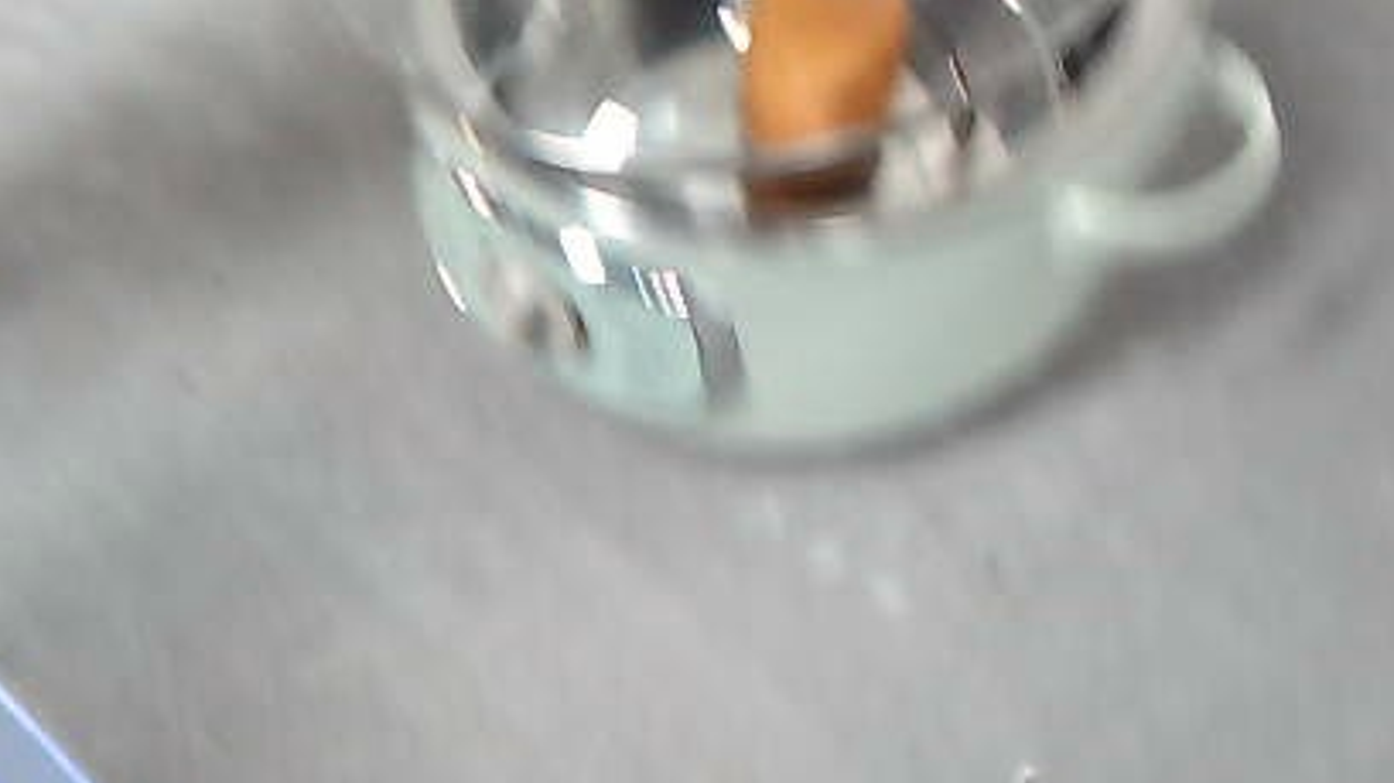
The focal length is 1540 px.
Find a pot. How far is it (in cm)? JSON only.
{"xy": [859, 302], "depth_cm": 42.6}
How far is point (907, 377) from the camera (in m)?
0.468
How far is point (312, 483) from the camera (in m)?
0.534
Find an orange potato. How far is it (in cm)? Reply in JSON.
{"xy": [825, 32], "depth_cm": 47.2}
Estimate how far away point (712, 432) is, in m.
0.493
